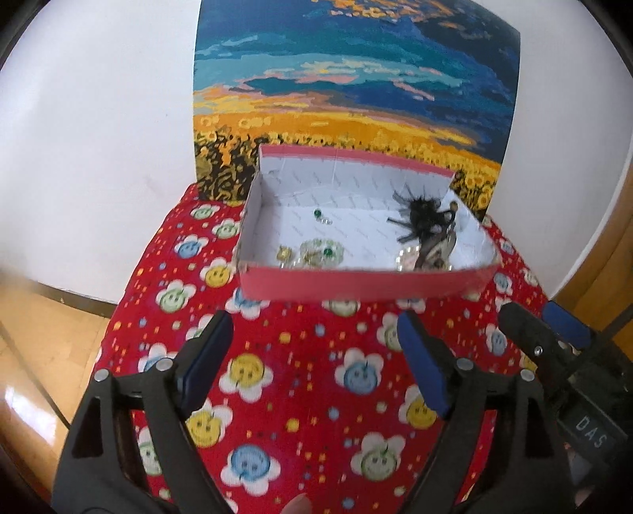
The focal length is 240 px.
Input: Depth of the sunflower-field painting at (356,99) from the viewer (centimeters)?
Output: 26.0
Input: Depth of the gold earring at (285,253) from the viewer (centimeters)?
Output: 25.0
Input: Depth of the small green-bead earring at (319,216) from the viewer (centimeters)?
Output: 31.2
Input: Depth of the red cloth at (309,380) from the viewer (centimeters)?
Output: 16.4
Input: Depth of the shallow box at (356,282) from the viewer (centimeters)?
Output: 19.7
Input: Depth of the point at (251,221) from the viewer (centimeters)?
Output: 25.2
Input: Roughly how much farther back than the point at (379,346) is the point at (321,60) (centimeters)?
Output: 4.0
